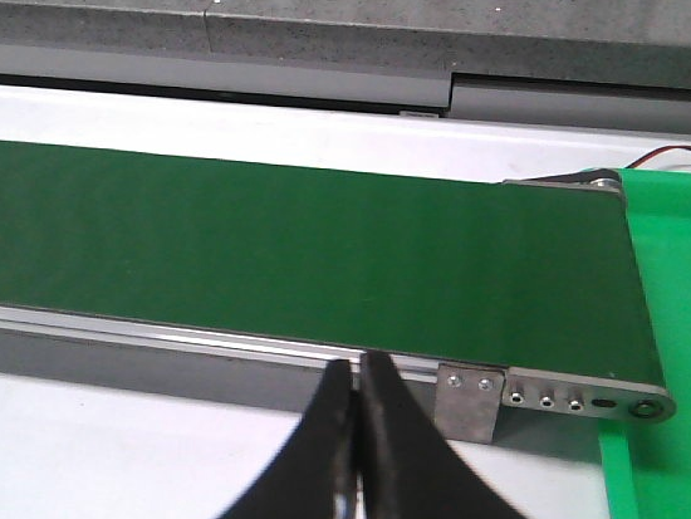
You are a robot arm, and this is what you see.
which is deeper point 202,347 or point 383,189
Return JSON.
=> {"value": "point 383,189"}
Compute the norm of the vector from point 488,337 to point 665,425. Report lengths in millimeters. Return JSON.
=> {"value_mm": 115}
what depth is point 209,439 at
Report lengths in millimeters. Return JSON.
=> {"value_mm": 341}
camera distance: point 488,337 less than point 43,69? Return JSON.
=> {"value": true}
